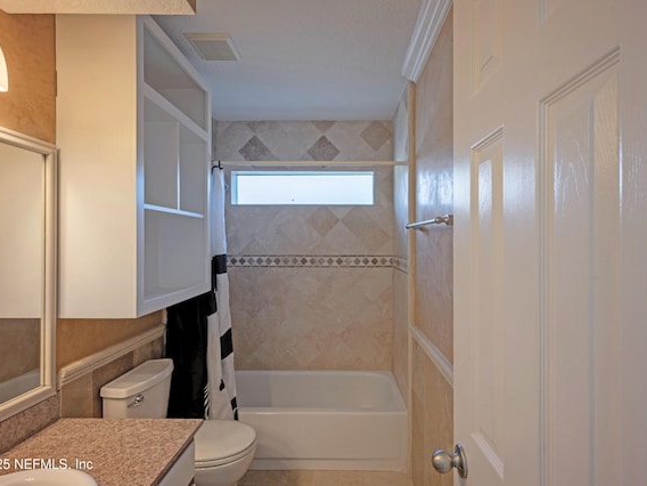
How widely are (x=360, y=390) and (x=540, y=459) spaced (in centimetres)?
280

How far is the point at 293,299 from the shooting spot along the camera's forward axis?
3275 mm

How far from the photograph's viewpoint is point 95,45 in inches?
58.6

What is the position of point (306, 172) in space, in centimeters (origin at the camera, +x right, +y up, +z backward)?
(-14, 59, -333)

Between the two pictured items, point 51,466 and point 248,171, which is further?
point 248,171

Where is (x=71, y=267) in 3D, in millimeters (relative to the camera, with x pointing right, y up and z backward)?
(-928, -90, -1491)

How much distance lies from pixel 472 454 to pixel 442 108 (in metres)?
1.35

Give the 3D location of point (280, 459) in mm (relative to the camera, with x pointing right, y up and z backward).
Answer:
(-274, -1390, -2573)

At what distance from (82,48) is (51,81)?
0.54 ft

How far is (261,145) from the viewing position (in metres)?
3.30

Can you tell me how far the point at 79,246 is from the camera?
4.91ft

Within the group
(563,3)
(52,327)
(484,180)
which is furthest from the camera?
(52,327)

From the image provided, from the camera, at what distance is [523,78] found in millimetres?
599

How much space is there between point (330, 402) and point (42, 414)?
219 centimetres

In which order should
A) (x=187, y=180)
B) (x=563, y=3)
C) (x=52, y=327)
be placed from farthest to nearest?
(x=187, y=180), (x=52, y=327), (x=563, y=3)

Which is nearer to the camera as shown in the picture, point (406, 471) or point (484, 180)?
point (484, 180)

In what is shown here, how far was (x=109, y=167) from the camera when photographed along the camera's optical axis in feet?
4.93

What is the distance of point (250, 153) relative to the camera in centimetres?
331

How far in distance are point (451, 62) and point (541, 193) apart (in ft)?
3.84

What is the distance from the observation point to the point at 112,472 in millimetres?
1118

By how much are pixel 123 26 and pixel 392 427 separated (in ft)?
8.25

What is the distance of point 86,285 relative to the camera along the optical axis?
1488 mm
